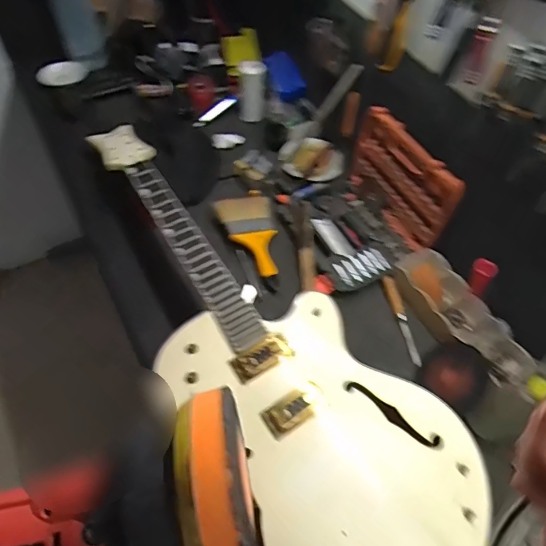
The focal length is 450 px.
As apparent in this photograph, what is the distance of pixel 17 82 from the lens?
43.62 inches

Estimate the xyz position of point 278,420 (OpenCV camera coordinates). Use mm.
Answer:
(8, 206, 627)

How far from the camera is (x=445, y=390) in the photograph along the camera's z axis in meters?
0.753

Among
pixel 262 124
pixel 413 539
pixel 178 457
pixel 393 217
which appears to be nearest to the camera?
pixel 178 457

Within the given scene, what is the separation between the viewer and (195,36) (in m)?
1.265

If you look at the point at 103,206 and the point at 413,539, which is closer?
the point at 413,539

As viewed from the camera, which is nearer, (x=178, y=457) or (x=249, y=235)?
(x=178, y=457)

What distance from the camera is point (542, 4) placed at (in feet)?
1.760

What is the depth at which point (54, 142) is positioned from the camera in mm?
1150

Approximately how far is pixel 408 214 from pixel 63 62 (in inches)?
37.41

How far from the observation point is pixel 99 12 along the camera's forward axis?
3.733 feet

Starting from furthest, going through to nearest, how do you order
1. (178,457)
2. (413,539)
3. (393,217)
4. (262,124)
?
(262,124) > (393,217) > (413,539) > (178,457)

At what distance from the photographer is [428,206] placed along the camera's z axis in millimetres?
849

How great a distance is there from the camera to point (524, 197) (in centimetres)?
67.3

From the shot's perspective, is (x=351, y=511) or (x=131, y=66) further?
(x=131, y=66)

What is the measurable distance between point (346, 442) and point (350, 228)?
18.10 inches

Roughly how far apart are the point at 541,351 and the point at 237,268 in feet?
1.838

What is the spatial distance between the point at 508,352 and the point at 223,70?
93.4 cm

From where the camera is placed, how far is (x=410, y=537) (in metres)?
0.569

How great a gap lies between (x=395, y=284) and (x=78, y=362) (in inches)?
57.04

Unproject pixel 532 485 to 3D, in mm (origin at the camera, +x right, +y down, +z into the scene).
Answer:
(185, 152, 321)

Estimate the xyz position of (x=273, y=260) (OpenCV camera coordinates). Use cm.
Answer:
(0.2, -2.6, 89.5)

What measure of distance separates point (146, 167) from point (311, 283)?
1.322 feet
